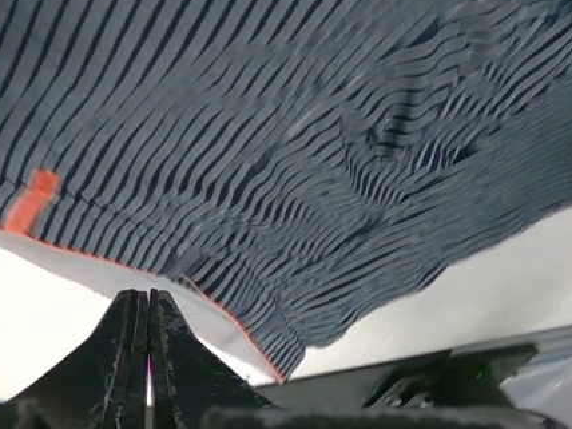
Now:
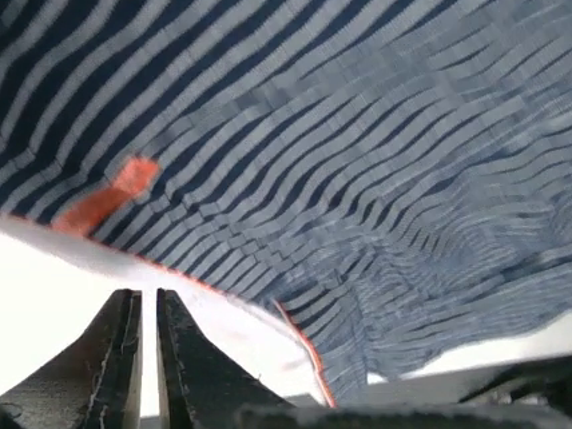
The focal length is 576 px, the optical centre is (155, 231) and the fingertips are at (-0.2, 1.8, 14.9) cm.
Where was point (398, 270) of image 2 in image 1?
[266, 238]
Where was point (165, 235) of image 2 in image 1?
[80, 227]
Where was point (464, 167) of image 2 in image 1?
[265, 152]
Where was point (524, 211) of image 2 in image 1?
[331, 178]
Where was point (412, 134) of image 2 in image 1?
[212, 134]
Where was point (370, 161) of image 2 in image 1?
[194, 155]
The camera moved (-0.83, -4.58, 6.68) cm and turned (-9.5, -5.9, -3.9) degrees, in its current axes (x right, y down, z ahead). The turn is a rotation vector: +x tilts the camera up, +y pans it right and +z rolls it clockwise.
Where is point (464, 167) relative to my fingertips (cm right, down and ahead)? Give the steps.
Match in image 1: (265, 152)
Lens distortion: small
Without the rotation = (265, 152) rotated by (9.5, 5.9, 3.9) degrees = (342, 58)
Parallax in x = 342 - 464 = -122 px
Pixels from centre = 342 - 155 = 187 px
Depth = (focal length · move right - pixels from centre · move ahead) / parallax = (576 · (-0.83) - 187 · 6.68) / (-122) = (-478.08 - 1249.16) / (-122) = -1727.24 / (-122) = 14.2 cm
Right of the camera = (x - centre x) · depth / focal length = (464 - 155) · 14.2 / 576 = 7.6 cm
Down from the camera = (y - centre y) · depth / focal length = (167 - 231) · 14.2 / 576 = -1.6 cm
Offset = (right, down, depth) - fingertips = (7.6, -1.6, 14.2) - (-0.2, 1.8, 14.9) = (7.8, -3.4, -0.7) cm
If I closed now, would that point be between the fingertips? no
